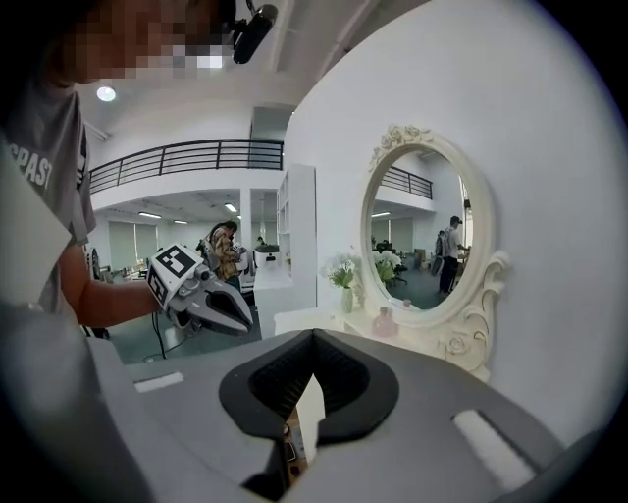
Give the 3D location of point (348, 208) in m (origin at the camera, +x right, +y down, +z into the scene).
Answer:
(0.194, -0.264, 0.832)

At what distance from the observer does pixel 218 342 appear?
4.749ft

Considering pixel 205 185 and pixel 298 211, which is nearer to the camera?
pixel 298 211

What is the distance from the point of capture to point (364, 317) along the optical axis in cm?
64.0

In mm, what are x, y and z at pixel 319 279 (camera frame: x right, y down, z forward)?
(36, 242, 1396)

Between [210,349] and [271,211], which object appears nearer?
[210,349]

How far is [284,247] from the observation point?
200.4cm

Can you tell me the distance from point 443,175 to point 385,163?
9.73 inches

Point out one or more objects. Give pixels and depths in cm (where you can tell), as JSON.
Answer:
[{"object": "pink bottle", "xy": [384, 320], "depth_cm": 50.4}, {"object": "white worktop", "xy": [305, 318], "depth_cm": 80.6}, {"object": "oval mirror", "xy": [423, 236]}]

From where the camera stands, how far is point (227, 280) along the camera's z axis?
1.729 meters

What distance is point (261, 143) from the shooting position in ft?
9.906

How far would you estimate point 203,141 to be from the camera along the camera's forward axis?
249.9 cm

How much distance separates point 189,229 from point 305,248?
18.088 ft

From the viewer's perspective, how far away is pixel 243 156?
9.572ft

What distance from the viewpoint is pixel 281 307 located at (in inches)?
54.06

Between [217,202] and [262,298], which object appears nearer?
[262,298]

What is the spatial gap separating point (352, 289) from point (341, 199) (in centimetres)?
55.0

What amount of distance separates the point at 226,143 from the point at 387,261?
416.3 cm
